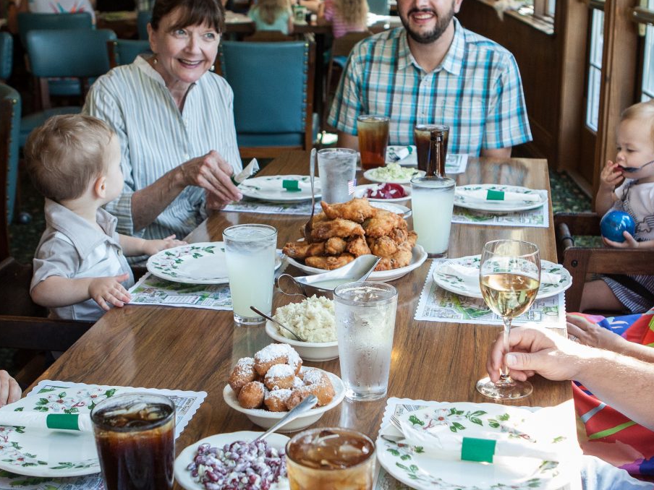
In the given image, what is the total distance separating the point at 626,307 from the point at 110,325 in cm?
152

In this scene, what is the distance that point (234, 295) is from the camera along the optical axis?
5.48ft

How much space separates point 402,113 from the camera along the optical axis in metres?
3.50

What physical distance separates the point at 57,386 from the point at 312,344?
1.21 ft

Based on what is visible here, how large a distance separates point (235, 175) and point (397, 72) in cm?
94

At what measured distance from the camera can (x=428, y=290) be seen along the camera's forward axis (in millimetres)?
1833

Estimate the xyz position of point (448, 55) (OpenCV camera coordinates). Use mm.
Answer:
(431, -671, 3425)

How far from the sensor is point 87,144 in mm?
2117

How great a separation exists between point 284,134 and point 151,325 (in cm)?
311

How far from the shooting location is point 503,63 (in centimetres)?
343

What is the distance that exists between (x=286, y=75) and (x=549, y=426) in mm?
3515

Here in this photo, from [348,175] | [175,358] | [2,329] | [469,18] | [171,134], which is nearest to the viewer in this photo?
[175,358]

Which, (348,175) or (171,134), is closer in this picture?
(348,175)

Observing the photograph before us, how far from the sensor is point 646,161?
294 centimetres

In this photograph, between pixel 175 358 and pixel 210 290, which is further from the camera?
pixel 210 290

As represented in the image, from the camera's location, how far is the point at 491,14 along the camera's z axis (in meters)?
8.89

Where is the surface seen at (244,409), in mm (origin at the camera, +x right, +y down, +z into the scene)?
(-104, 210, 1249)

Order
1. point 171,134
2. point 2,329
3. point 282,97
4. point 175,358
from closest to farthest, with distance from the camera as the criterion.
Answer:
point 175,358
point 2,329
point 171,134
point 282,97

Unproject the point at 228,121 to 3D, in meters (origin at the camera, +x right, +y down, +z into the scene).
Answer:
(-0.32, -0.41, 3.26)

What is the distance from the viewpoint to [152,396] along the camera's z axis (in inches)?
53.7

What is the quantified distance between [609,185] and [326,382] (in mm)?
1864

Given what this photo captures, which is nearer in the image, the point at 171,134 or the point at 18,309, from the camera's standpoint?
the point at 18,309

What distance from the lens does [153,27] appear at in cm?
296
